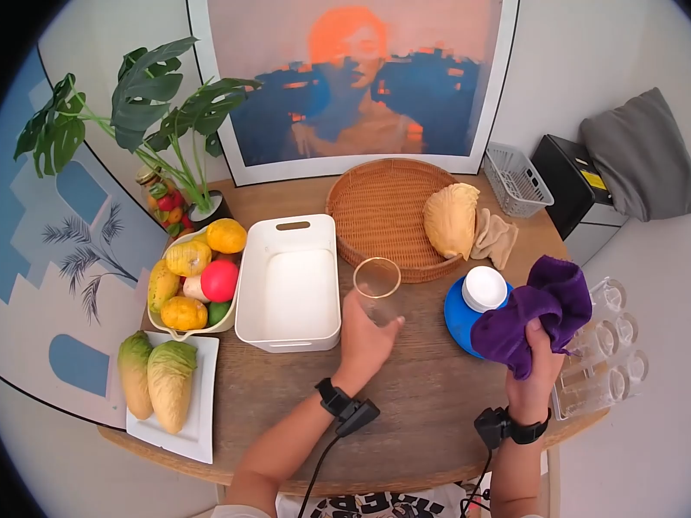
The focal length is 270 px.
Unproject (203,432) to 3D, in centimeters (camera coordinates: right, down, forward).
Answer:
(-26.3, 30.0, 34.7)

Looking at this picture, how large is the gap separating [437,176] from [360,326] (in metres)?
0.458

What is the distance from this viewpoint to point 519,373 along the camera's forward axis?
0.208 meters

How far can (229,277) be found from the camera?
0.428 meters

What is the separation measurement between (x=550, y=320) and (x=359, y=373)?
0.252 meters

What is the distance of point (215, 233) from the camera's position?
43.1cm

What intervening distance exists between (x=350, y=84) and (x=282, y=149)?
23.7 cm

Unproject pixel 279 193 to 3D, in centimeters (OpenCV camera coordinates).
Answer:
(-17.2, -16.9, 66.1)

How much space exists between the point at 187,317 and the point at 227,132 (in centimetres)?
44.6

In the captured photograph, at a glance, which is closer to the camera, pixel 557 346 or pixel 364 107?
pixel 557 346

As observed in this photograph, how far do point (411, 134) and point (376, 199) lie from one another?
188 millimetres

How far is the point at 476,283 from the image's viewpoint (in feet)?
1.476

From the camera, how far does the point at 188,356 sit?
1.277 ft

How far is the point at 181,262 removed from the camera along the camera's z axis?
40.0cm

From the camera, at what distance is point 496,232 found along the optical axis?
52.1 centimetres

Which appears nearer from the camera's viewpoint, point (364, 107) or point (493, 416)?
point (493, 416)

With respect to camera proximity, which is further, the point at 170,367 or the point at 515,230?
the point at 515,230

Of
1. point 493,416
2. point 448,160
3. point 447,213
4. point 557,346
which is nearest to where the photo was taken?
point 557,346

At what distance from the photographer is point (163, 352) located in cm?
35.7

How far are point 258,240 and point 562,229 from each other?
29.76 inches

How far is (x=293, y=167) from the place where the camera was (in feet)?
2.264

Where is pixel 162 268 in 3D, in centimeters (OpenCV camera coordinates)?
(-35.8, 1.3, 42.8)

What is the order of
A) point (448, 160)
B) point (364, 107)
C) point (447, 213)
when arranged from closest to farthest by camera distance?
1. point (447, 213)
2. point (364, 107)
3. point (448, 160)
